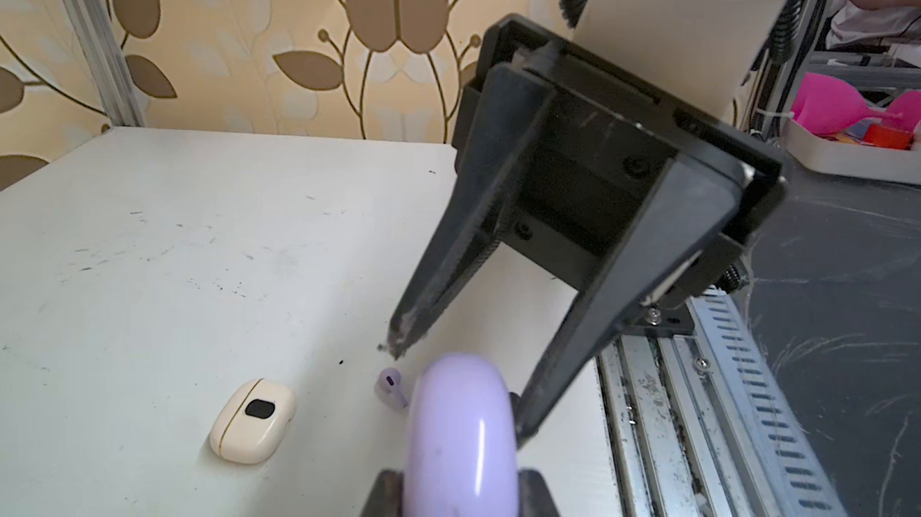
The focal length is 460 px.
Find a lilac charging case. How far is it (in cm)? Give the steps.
Position in the image: (462, 494)
Edges: (403, 499), (519, 499)
Size in pixels = 519 − 403 = 116 px
Physical size ≈ 2.0 cm
Distance = focal length × physical size / size in pixels = 460 × 2.0 / 116 = 7.9 cm
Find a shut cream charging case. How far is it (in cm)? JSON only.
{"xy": [252, 421], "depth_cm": 29.4}
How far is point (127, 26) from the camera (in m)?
0.713
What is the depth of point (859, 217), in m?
0.521
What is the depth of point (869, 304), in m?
0.408
